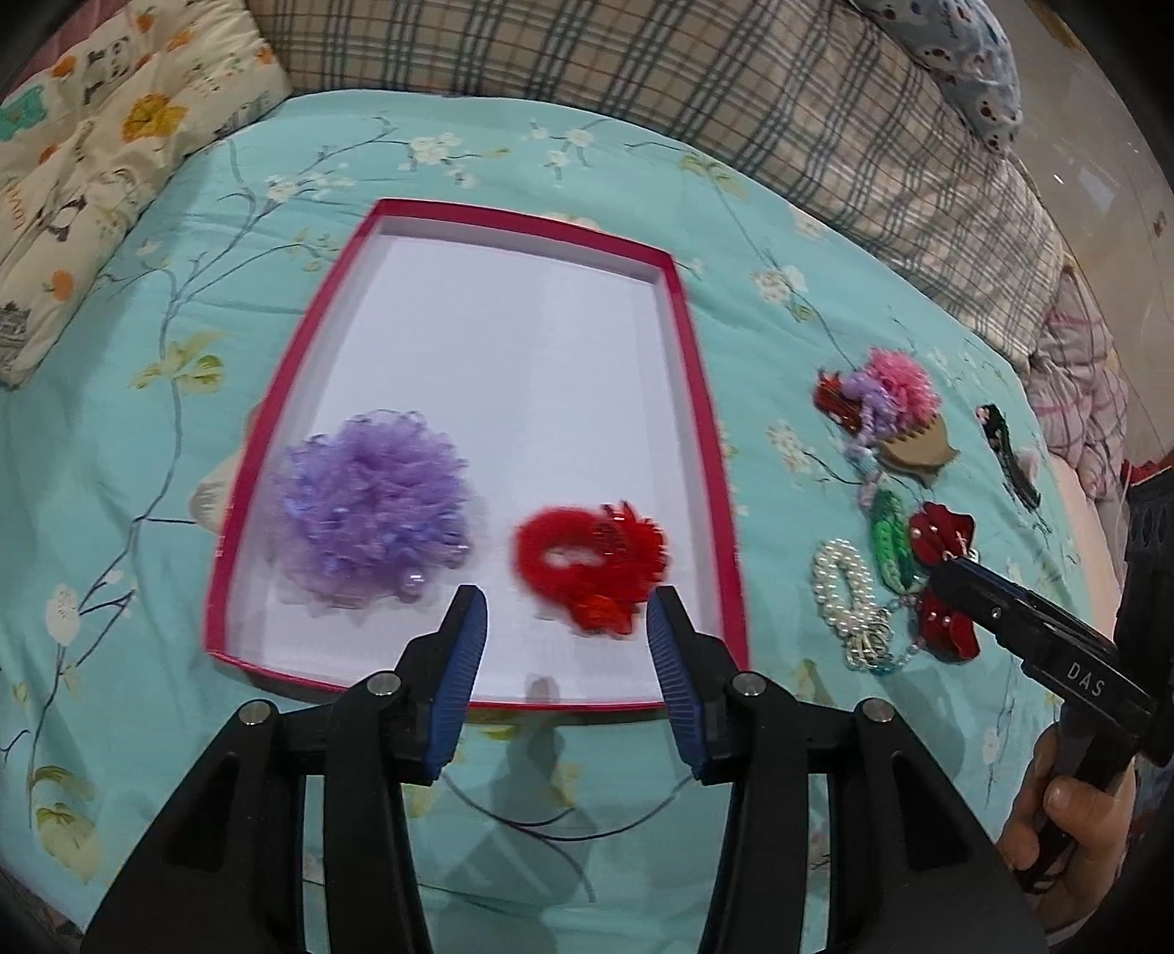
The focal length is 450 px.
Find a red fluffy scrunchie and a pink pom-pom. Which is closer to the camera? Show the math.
Red fluffy scrunchie: at (601, 594), depth ~ 18.0 cm
Pink pom-pom: at (907, 382), depth ~ 30.3 cm
Comparison: 18.0 < 30.3
Closer to the camera: red fluffy scrunchie
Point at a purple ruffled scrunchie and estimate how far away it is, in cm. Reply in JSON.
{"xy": [373, 498], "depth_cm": 15.6}
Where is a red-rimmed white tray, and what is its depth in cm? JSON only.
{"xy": [544, 343], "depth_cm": 25.4}
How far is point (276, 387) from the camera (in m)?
0.168
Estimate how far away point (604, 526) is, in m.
0.193
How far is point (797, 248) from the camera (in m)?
0.379
